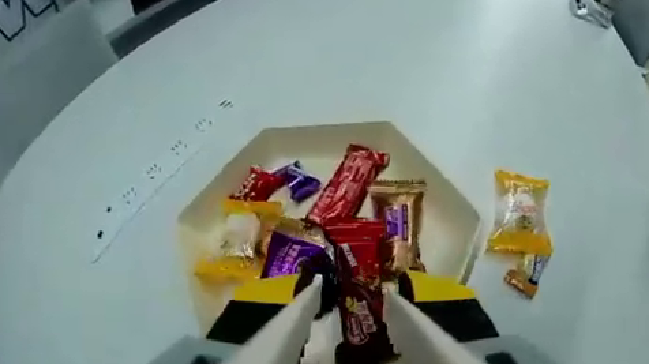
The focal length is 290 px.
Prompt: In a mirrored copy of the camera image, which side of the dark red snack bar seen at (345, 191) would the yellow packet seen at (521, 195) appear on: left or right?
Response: left

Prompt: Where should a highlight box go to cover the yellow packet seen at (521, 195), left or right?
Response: right

